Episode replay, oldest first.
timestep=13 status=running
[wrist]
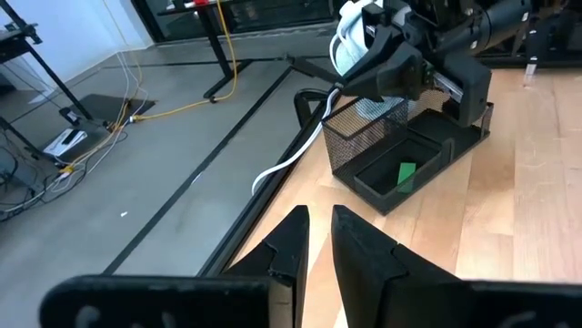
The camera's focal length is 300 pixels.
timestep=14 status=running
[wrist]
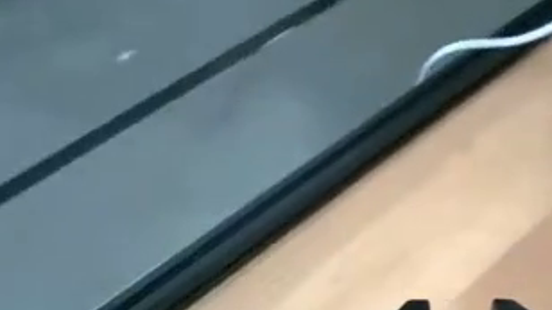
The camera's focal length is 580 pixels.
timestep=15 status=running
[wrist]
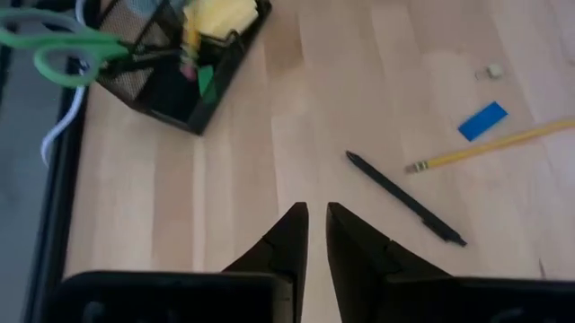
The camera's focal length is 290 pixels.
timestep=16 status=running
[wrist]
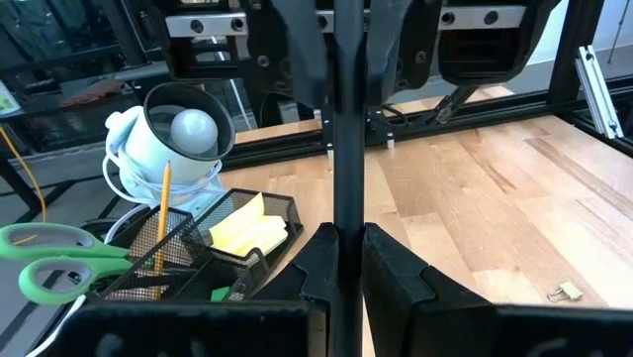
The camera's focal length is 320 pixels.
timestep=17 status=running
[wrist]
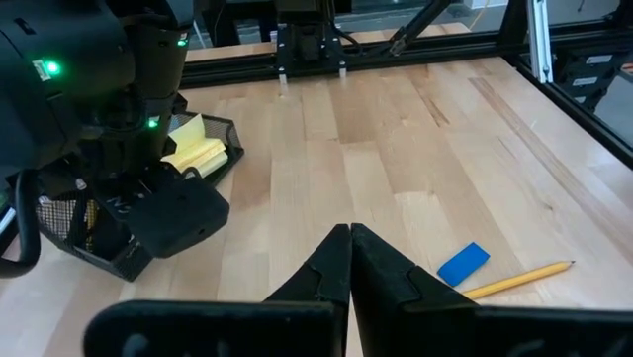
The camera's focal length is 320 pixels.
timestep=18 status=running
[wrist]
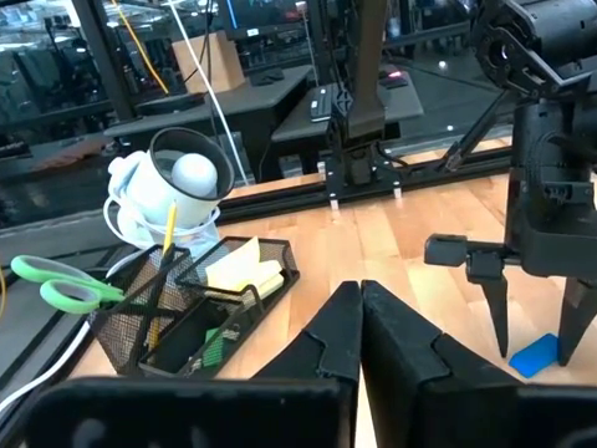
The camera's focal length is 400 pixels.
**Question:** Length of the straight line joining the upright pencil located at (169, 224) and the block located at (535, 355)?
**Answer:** Approximately 0.37m

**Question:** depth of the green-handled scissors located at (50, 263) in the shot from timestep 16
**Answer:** Approximately 0.24m

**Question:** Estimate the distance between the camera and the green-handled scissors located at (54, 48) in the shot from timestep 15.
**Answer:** Approximately 0.23m

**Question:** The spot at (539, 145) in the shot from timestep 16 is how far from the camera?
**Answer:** Approximately 0.49m

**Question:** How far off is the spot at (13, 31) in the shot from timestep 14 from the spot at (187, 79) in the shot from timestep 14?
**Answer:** Approximately 0.71m

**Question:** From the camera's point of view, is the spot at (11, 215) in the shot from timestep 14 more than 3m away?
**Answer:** No

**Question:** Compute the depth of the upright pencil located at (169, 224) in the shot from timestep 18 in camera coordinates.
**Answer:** Approximately 0.44m

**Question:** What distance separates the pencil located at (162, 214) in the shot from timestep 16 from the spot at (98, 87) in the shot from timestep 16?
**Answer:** Approximately 1.90m

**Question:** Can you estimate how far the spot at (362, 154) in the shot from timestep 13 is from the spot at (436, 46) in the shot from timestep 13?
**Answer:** Approximately 0.17m

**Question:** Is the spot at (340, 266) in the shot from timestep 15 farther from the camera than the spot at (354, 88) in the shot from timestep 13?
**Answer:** No

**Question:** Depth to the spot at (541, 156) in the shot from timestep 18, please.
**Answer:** Approximately 0.27m

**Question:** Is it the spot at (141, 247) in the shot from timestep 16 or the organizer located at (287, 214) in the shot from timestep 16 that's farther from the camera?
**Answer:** The organizer located at (287, 214) in the shot from timestep 16

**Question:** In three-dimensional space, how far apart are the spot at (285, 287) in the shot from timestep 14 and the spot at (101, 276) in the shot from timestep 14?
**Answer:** Approximately 1.19m

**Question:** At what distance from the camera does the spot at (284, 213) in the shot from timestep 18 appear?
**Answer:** Approximately 0.70m

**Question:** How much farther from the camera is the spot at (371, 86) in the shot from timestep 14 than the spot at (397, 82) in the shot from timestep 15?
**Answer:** 1.38m

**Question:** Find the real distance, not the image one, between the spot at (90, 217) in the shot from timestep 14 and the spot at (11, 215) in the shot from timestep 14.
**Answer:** Approximately 0.21m

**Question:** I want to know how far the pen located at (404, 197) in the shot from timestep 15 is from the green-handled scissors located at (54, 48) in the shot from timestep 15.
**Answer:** Approximately 0.34m

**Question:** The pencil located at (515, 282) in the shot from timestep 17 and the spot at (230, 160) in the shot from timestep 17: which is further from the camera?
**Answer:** The spot at (230, 160) in the shot from timestep 17

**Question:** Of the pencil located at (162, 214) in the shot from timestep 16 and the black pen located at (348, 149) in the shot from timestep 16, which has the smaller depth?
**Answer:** The black pen

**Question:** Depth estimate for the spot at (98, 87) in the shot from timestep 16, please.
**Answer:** Approximately 1.78m

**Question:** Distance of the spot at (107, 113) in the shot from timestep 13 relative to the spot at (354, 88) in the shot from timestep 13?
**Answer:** Approximately 3.47m

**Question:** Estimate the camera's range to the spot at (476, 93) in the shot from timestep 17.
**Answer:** Approximately 0.50m

